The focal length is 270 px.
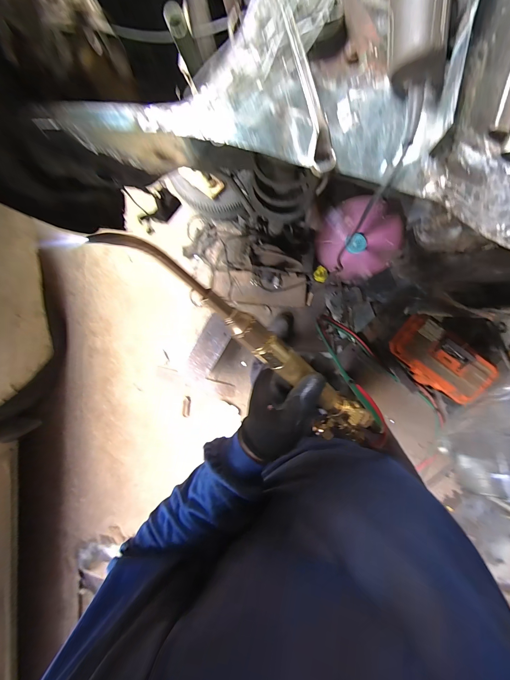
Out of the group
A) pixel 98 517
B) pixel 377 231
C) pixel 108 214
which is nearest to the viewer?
pixel 108 214

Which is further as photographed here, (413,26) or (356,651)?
(413,26)

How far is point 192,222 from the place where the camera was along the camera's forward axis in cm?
143.1

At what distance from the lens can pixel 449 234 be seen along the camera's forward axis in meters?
0.40

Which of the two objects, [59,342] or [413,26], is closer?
[413,26]

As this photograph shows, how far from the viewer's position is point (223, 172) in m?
0.92

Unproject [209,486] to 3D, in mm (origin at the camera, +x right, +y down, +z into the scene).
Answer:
(-55, 177, 329)

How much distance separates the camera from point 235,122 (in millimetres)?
308

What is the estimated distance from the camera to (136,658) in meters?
0.20

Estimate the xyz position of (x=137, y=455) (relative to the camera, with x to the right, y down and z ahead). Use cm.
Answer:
(-65.0, 63.8, 150.7)

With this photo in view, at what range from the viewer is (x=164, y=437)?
59.67 inches

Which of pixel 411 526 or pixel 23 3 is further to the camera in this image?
pixel 23 3

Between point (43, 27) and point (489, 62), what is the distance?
22.90 inches

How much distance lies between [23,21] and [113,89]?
117 millimetres

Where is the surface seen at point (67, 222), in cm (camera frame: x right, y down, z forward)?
(-41.1, -25.7, 59.6)

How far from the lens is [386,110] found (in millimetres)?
314

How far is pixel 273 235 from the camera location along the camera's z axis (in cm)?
86.8

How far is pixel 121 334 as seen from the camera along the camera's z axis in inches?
57.79

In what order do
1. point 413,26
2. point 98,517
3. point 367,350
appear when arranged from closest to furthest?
point 413,26, point 367,350, point 98,517

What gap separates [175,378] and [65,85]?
125.2 cm

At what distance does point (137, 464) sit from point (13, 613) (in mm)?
783

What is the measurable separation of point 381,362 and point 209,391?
2.849ft

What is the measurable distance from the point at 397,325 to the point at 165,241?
1.16 metres
